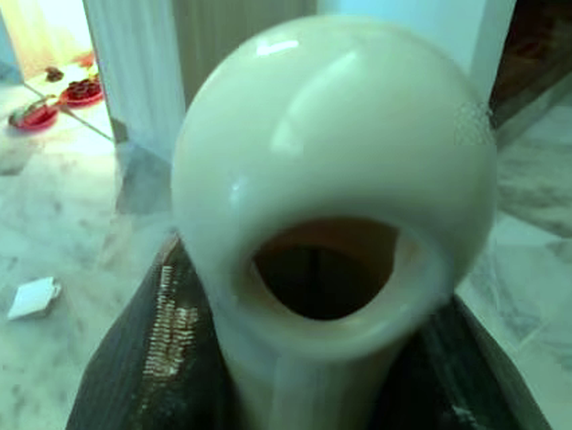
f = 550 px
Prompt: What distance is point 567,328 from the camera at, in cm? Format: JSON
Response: {"answer_cm": 105.0}

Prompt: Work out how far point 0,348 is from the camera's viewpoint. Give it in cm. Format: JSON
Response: {"answer_cm": 100.4}

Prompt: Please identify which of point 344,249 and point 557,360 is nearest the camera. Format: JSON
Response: {"answer": "point 344,249"}

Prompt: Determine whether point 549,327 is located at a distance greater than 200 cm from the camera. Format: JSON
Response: {"answer": false}

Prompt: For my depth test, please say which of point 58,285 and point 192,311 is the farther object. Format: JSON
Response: {"answer": "point 58,285"}

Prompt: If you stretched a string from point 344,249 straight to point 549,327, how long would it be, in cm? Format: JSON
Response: {"answer_cm": 111.8}

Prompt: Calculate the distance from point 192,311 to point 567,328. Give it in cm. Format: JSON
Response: {"answer_cm": 113.4}

